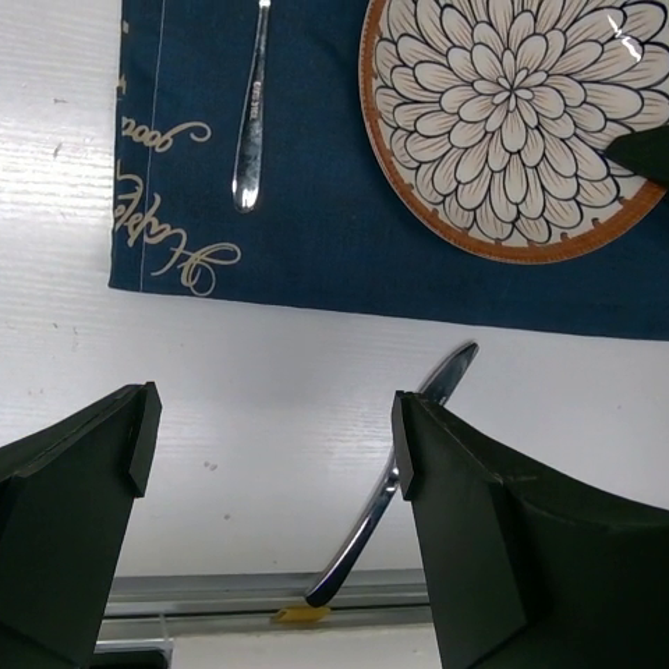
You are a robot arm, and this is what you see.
[request] If the gripper moved sideways into the knife at 443,379, which side of the gripper, right or left, would trail behind the contact, as the camera sees it?
[A] left
[B] right
[reply] A
[request] Which way should the camera pan to push the knife at 443,379 further from the centre of the view, left or right?
[A] right
[B] left
[reply] B
[request] If a crop mistakenly cut the part of the flower-patterned plate at 496,101 out of the photo, which half was removed, left or right?
[A] right
[B] left
[reply] A
